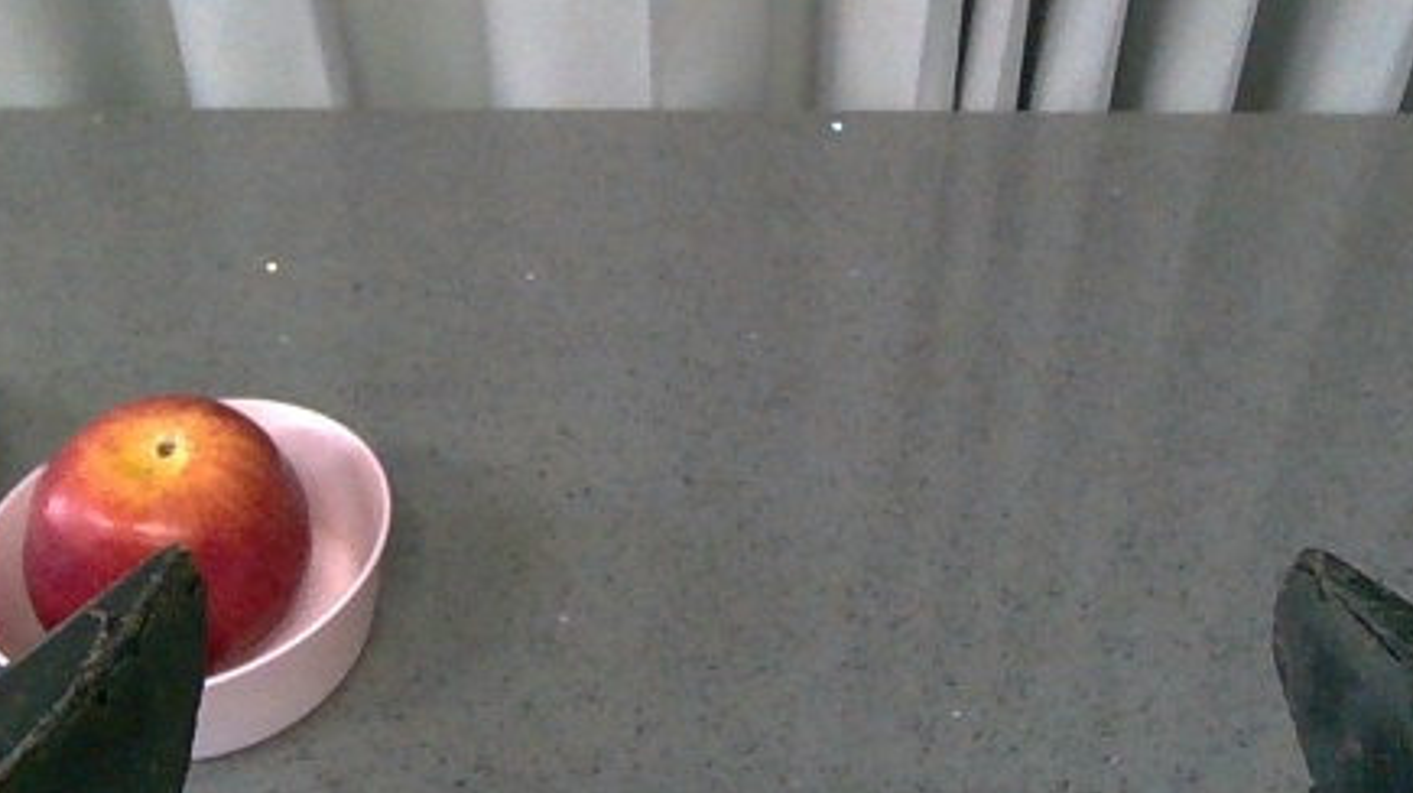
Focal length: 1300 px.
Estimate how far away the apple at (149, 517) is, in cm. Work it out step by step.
Physical size ≈ 7.6 cm
Opposite edges: (37, 487), (306, 561)
Size in the image = √((306 - 37)² + (561 - 487)²) = 279 px
Depth = focal length · physical size / size in the image = 1300 · 7.6 / 279 = 35.4 cm
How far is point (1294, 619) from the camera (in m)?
0.098
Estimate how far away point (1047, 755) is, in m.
0.366
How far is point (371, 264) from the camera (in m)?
0.599
